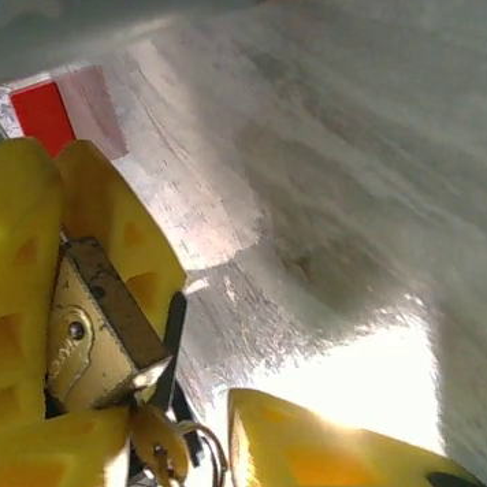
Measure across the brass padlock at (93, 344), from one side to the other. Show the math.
Real size ≈ 2.4 cm
Opposite edges: (55, 285), (130, 401)
Size in pixels = √((130 − 55)² + (401 − 285)²) = 138 px
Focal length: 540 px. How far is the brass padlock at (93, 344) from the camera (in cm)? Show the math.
Distance from the camera = focal length × real size ÷ size in pixels = 540 × 2.4 ÷ 138 = 9.4 cm
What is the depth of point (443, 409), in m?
0.06
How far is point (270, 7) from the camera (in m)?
0.07
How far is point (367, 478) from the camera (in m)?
0.07
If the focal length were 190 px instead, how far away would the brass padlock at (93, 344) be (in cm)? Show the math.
Distance from the camera = focal length × real size ÷ size in pixels = 190 × 2.4 ÷ 138 = 3.3 cm
